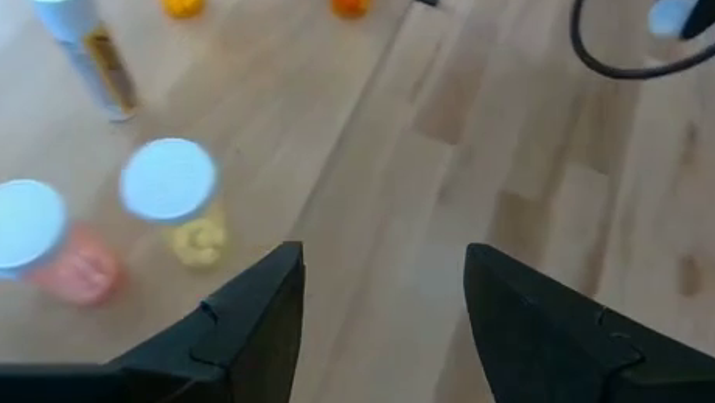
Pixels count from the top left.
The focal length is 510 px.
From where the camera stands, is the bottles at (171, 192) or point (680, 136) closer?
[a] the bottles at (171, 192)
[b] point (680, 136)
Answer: [a] the bottles at (171, 192)
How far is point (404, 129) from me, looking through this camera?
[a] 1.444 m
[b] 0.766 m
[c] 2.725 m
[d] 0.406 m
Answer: [d] 0.406 m
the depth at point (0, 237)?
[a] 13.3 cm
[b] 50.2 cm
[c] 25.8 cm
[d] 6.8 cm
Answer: [a] 13.3 cm
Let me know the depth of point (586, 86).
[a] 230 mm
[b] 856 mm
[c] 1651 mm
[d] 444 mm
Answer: [d] 444 mm
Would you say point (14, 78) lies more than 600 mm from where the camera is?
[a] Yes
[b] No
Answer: [b] No
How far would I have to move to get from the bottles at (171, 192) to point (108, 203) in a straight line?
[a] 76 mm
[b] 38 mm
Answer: [a] 76 mm
